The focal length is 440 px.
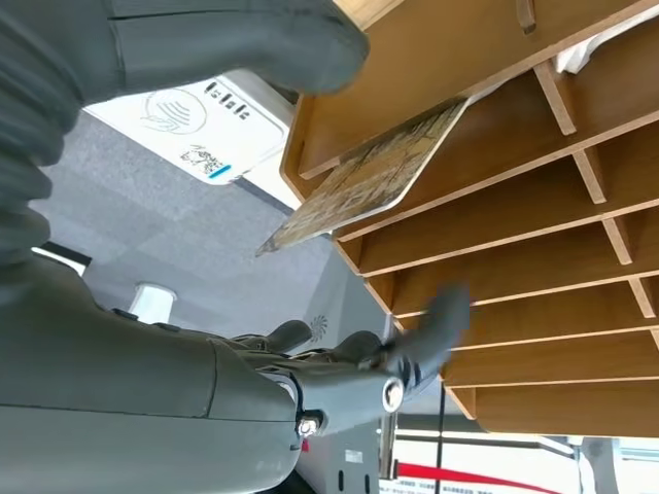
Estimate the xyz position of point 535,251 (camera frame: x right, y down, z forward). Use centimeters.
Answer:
(8.0, 0.2, 16.9)

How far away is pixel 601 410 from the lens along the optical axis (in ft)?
0.64

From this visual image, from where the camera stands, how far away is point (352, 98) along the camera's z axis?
0.18 meters

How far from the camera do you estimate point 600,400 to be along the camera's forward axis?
7.70 inches

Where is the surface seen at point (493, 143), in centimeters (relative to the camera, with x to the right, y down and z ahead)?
(5.6, -3.5, 14.9)

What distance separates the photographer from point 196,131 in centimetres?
22.6

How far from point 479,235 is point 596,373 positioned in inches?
3.16

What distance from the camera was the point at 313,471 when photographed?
1.13 meters

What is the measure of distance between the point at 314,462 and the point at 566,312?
3.646 ft

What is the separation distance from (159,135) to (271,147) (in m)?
0.06

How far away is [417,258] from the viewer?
17.7 centimetres

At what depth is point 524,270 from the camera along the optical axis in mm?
169

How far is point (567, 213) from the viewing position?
141mm

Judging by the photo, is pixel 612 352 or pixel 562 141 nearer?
pixel 562 141

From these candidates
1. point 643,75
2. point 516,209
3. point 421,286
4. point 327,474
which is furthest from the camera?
point 327,474

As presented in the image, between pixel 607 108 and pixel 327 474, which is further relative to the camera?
pixel 327 474

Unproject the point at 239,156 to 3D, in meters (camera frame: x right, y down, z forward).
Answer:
(-0.048, -0.048, 0.240)

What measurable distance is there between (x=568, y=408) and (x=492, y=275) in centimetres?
8.4

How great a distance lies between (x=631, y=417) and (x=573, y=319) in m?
0.06

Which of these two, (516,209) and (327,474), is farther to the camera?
(327,474)

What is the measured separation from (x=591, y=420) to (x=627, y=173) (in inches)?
4.79

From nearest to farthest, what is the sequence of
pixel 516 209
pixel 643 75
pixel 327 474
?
pixel 643 75, pixel 516 209, pixel 327 474

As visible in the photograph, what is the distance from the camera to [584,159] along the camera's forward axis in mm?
127
